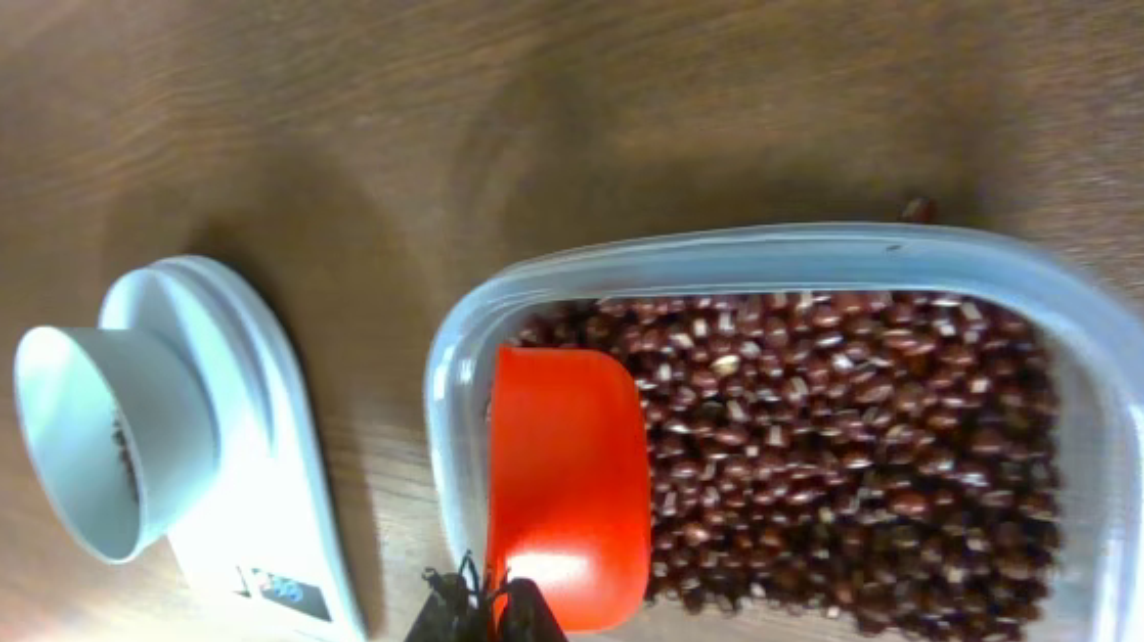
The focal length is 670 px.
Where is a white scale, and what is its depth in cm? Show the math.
Location: (254, 540)
Endpoints: (170, 258), (293, 633)
Size in pixels = √((293 − 170)² + (633 − 258)²) = 395 px
Actual size ≈ 22.0 cm
Distance = focal length × actual size ÷ size in pixels = 670 × 22.0 ÷ 395 = 37.3 cm
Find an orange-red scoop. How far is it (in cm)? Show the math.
Location: (569, 452)
Endpoints: (489, 488), (646, 492)
Size in pixels = √((646 − 489)² + (492 − 488)²) = 157 px
Actual size ≈ 2.6 cm
Distance = focal length × actual size ÷ size in pixels = 670 × 2.6 ÷ 157 = 11.1 cm
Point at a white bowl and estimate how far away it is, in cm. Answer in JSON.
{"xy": [82, 397], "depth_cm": 36.7}
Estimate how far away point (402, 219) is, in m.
0.281
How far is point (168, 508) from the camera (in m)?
0.304
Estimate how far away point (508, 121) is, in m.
0.241
